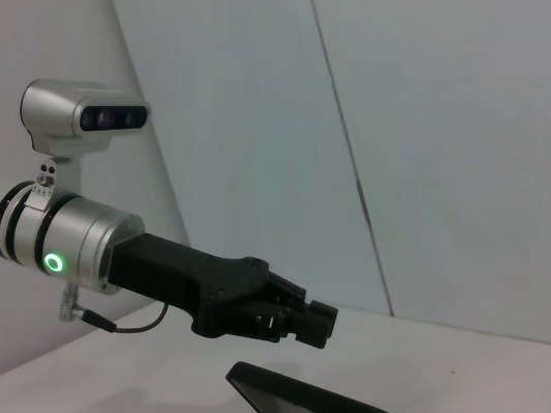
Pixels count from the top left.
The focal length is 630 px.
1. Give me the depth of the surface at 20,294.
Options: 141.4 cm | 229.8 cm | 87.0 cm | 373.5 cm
87.0 cm
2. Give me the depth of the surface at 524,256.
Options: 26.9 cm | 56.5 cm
56.5 cm
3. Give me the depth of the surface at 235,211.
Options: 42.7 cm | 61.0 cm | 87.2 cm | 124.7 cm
87.2 cm
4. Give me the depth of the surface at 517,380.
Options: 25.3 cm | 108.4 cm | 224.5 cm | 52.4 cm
52.4 cm
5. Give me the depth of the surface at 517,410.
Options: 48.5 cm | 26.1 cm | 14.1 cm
48.5 cm
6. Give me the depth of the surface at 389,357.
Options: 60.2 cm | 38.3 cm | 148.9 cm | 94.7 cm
60.2 cm
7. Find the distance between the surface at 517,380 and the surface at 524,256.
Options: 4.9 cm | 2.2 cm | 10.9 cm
10.9 cm
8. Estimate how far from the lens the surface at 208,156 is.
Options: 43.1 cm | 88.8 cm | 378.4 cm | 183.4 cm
88.8 cm
